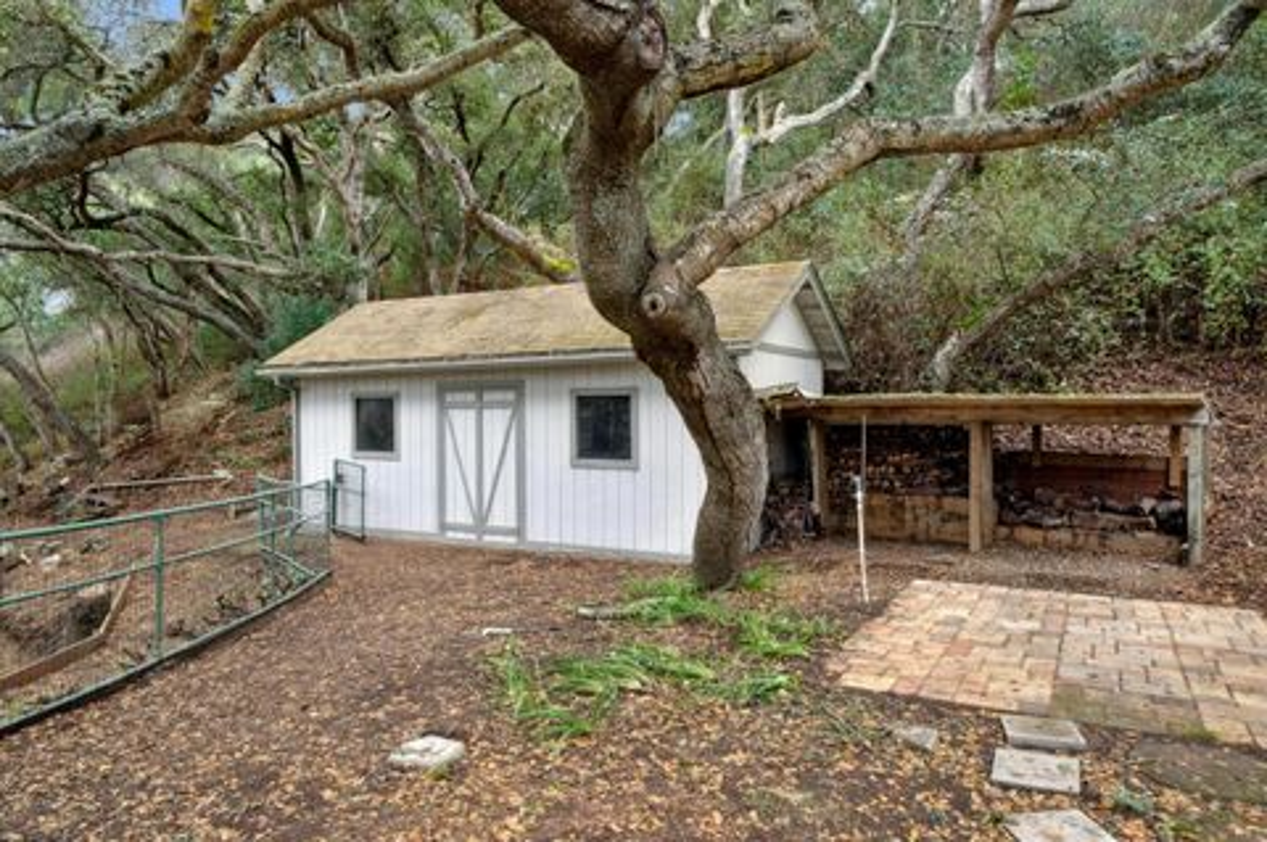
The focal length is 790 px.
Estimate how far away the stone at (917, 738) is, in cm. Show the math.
Endpoints: (890, 728), (939, 742)
Physical size ~ 24.7 cm
Apparent size = sqrt((939 - 890)**2 + (742 - 728)**2) = 51 px
Distance from the camera = focal length * physical size / apparent size = 790 * 24.7 / 51 = 382.6 cm
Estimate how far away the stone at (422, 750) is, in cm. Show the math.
Endpoints: (389, 753), (465, 753)
Physical size ~ 36.0 cm
Apparent size = 465 - 389 = 76 px
Distance from the camera = focal length * physical size / apparent size = 790 * 36.0 / 76 = 374.2 cm
